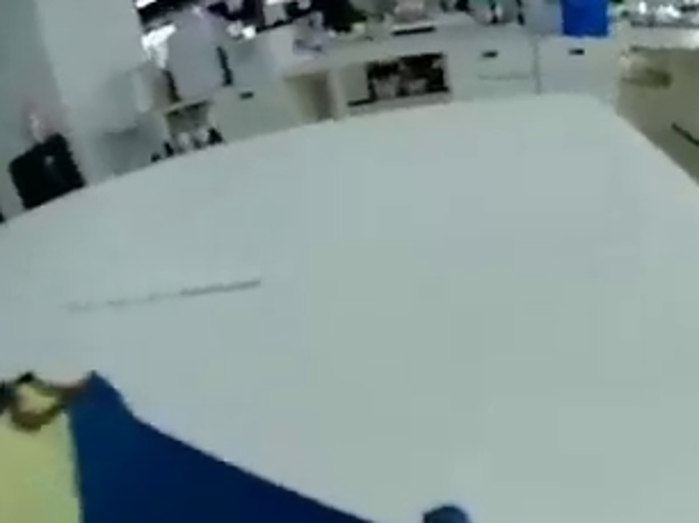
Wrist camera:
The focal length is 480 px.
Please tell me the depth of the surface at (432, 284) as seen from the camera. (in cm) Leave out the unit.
36.4

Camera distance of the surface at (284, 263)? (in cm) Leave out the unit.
46.0

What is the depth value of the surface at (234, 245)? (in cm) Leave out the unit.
53.2

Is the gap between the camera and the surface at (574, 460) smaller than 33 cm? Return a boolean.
true

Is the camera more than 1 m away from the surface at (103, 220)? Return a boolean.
false

